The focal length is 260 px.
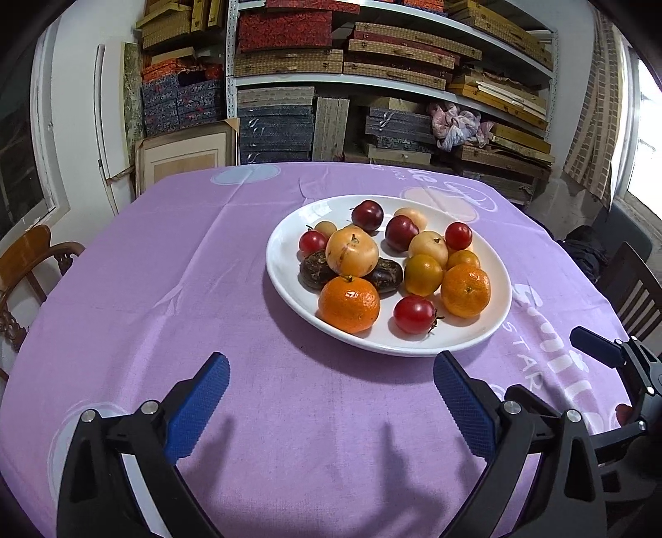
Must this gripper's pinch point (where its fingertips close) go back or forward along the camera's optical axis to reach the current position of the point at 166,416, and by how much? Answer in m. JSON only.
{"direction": "back", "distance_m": 0.068}

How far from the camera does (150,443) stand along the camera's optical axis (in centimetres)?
4.8

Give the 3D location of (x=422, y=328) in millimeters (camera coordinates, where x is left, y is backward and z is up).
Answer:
(-71, -191, -37)

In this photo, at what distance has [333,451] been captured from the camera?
0.455ft

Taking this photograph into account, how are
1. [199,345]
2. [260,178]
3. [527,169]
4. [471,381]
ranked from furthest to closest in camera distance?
[527,169] → [260,178] → [199,345] → [471,381]

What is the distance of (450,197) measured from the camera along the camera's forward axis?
48.8cm

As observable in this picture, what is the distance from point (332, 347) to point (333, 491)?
0.114 m

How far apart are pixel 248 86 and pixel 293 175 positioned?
0.951 meters

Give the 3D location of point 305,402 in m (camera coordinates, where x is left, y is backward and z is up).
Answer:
(0.019, -0.165, -0.085)

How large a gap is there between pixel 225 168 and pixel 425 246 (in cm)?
55.8

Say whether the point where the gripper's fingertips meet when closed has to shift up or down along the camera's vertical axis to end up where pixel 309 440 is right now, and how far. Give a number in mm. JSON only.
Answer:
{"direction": "down", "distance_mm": 69}

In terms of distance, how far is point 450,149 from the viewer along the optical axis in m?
1.081

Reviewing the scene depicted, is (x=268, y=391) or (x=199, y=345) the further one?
(x=199, y=345)

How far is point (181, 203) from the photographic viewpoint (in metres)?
0.406

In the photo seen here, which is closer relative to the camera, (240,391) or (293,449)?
(293,449)

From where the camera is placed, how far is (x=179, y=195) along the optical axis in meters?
0.442

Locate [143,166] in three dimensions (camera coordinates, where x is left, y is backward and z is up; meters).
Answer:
(1.057, -1.020, 0.645)

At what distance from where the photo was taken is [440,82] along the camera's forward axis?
36.00 inches

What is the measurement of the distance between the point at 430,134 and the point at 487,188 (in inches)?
29.08

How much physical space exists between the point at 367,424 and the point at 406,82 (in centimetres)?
138.5

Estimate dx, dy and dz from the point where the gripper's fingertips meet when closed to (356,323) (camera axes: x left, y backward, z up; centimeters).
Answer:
(-1.7, -4.8, 0.6)

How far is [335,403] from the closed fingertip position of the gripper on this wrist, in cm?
6.2

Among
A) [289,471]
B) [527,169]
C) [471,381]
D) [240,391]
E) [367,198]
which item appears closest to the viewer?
[471,381]

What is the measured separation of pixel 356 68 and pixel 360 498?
1.396 meters

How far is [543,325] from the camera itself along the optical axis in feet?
0.702

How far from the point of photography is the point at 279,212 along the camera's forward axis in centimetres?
37.5

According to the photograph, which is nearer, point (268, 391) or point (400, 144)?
point (268, 391)
